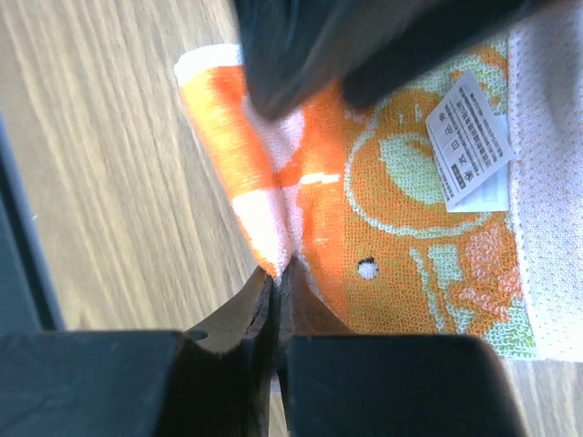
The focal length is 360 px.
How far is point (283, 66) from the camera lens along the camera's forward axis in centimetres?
7.8

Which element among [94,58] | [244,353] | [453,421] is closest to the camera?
[453,421]

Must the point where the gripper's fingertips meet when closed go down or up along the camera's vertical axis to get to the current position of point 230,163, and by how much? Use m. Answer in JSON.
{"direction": "up", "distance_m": 0.039}

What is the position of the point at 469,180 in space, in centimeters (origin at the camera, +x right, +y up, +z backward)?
(5.7, 1.3, -11.6)

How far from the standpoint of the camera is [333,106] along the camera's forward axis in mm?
132

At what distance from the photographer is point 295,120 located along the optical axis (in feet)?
0.45

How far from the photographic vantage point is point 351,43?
58mm

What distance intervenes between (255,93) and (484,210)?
82 mm

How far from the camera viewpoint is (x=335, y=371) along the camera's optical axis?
0.104 ft

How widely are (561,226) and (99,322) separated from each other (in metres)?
0.21

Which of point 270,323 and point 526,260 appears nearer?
point 270,323

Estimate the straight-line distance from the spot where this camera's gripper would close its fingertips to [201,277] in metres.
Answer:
0.04

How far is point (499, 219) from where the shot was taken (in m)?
0.12

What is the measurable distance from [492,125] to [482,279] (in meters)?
0.05

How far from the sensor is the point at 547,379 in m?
0.13

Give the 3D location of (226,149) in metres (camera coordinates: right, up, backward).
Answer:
(-0.023, 0.025, -0.125)

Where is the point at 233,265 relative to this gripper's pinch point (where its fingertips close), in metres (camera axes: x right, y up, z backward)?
(-0.022, -0.001, -0.016)

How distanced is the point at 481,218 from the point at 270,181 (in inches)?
2.86

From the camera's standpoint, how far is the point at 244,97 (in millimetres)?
124

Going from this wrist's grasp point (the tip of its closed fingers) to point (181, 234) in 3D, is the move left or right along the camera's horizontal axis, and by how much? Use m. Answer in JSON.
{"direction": "left", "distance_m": 0.048}

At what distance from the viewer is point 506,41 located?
4.23 inches

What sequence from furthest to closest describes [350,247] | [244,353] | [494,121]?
1. [350,247]
2. [494,121]
3. [244,353]

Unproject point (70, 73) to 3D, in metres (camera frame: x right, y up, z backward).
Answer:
(-0.111, 0.074, -0.178)

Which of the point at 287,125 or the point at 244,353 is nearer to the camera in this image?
the point at 244,353

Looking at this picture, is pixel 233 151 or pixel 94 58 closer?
pixel 233 151

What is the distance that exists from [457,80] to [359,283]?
77 millimetres

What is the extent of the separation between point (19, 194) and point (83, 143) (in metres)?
0.06
